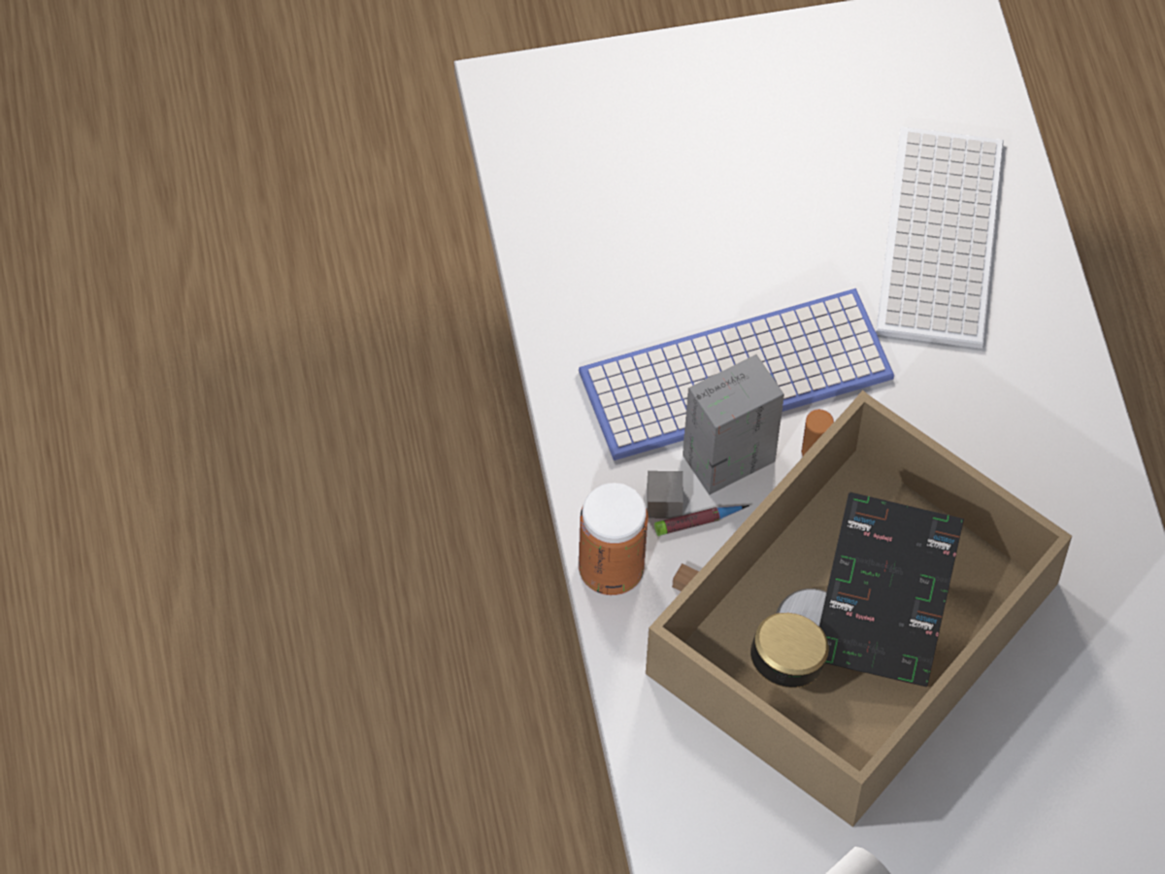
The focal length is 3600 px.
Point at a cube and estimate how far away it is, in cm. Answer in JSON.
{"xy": [664, 494], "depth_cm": 421.6}
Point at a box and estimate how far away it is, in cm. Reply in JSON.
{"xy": [732, 423], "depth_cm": 413.6}
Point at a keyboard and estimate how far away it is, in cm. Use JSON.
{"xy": [782, 339], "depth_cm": 435.1}
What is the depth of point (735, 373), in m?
4.158
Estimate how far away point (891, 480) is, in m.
4.274
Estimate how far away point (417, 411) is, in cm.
509.6
